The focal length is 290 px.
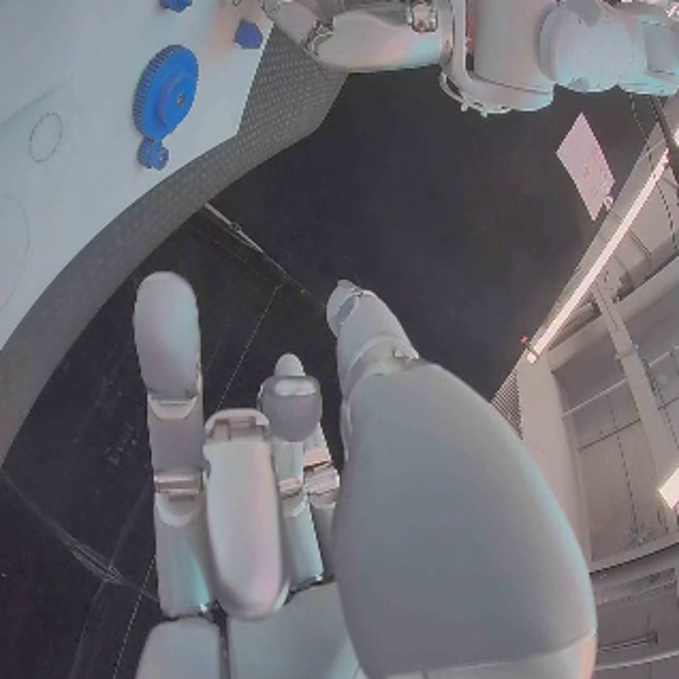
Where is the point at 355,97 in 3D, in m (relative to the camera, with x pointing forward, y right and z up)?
(0.813, 0.032, 0.614)

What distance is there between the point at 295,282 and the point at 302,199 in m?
0.234

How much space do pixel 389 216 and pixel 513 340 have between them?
62.4cm

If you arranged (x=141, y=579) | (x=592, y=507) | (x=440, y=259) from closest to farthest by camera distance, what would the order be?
(x=141, y=579) → (x=440, y=259) → (x=592, y=507)

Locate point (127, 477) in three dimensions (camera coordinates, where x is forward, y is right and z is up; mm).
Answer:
(577, -534, -241)

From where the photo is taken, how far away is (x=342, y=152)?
89.1cm

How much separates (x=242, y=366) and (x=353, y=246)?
0.484 m

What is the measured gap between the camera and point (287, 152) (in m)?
0.902

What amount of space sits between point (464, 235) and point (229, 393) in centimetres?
86.4

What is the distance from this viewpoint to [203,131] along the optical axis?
27.1 cm

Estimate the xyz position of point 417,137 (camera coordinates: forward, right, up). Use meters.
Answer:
(0.861, 0.236, 0.540)

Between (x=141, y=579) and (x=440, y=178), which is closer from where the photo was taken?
(x=141, y=579)

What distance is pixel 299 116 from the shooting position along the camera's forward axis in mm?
523

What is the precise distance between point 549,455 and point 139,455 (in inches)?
98.66

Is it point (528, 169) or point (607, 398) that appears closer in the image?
point (528, 169)

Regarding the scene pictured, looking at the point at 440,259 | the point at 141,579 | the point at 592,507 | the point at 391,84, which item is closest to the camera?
the point at 141,579

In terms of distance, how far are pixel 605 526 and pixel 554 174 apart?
91.87 inches

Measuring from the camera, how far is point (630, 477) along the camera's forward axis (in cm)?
148.7

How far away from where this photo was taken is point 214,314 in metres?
0.849

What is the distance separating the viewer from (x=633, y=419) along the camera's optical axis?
1687 millimetres

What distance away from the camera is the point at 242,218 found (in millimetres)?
981

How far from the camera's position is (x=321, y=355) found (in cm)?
99.8
